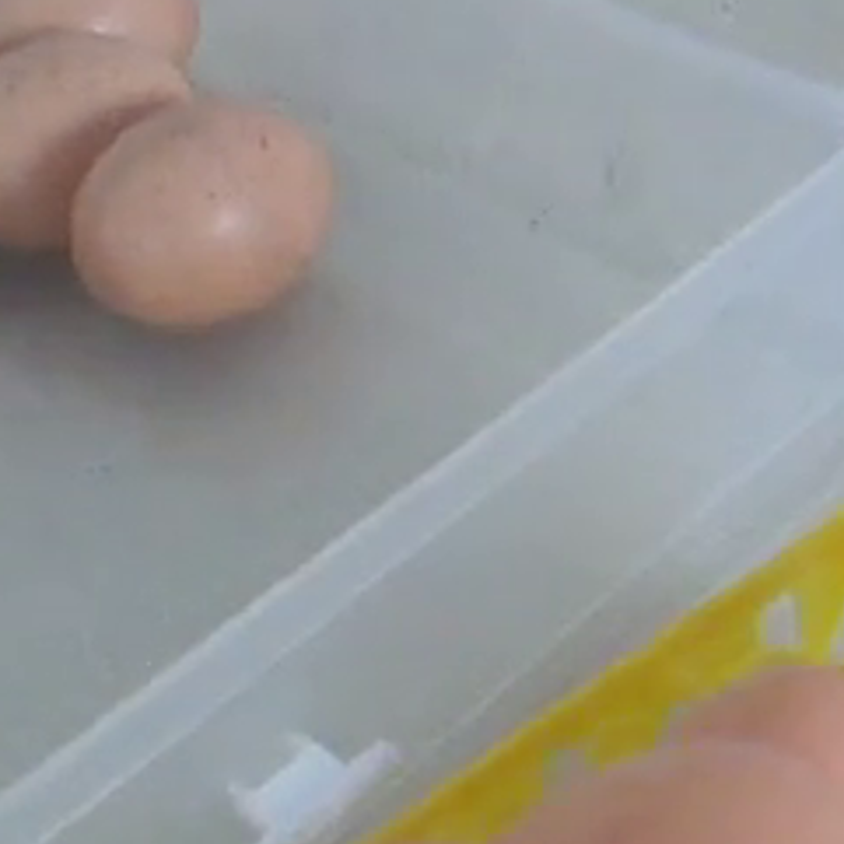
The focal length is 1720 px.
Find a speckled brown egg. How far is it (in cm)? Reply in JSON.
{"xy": [201, 215], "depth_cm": 33.2}
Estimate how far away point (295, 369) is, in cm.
36.9
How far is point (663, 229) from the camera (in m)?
0.374
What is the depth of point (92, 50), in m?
0.364
